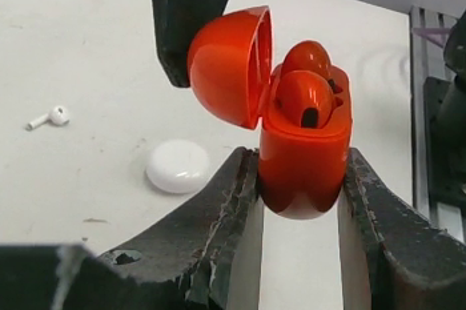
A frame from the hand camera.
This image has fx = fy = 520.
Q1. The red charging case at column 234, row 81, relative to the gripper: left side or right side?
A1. Left.

